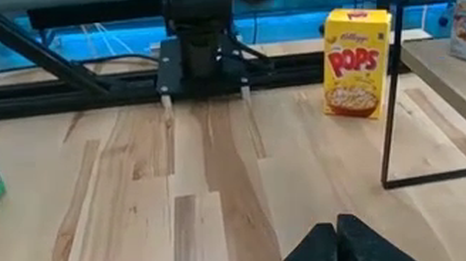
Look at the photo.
- A crop window starts centred on the image; to bring it closer to the yellow cereal box at pixel [357, 30], should it slide right or left?
1) right
2) left
- 1
- Mirror this picture across its vertical midline: is the yellow cereal box at pixel [357, 30] now right or left of centre?
1) left
2) right
- 1
